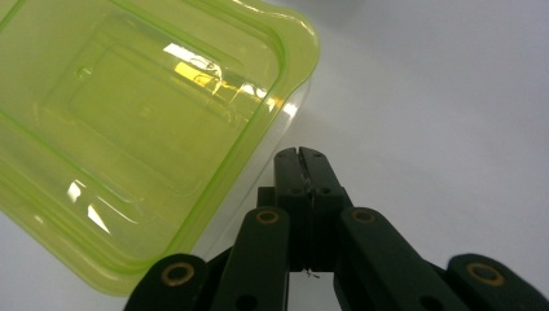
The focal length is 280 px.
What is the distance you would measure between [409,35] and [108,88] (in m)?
0.168

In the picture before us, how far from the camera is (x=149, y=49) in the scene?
16.2 centimetres

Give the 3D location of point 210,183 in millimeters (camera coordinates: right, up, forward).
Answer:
(-31, -14, 139)

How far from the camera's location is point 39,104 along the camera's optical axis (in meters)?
0.164

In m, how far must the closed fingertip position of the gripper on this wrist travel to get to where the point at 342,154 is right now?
0.036

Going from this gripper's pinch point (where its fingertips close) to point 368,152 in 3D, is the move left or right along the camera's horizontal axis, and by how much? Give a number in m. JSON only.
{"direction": "right", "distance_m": 0.037}

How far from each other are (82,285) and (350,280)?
13.7 centimetres

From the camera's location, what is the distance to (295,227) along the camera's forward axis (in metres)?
0.079

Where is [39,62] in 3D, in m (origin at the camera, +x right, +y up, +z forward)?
(-0.142, 0.056, 0.169)

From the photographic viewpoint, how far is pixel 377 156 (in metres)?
0.136

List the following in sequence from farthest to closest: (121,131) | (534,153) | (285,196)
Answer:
(121,131), (534,153), (285,196)

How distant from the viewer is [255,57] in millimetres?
150

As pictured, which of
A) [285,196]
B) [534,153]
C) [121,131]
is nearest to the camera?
[285,196]

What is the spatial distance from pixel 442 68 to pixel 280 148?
0.091 m

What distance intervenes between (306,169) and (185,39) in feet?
0.375

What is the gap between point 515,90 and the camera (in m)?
0.133

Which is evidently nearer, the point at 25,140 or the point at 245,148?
the point at 245,148

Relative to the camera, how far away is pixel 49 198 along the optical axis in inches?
5.94

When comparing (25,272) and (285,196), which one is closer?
(285,196)

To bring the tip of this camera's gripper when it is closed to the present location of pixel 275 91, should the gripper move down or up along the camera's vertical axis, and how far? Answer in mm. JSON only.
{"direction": "up", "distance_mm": 38}

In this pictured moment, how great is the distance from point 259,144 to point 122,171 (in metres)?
0.074

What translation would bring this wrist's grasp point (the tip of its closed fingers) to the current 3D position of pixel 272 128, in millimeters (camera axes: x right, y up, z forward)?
(-10, 19, 23)

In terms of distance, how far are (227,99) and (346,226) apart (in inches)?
3.94

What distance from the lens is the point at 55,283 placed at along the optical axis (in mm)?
146

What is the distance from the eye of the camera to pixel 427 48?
0.466ft

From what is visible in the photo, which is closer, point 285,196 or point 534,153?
point 285,196

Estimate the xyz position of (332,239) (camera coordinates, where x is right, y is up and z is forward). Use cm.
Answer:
(1.6, -2.3, 7.7)
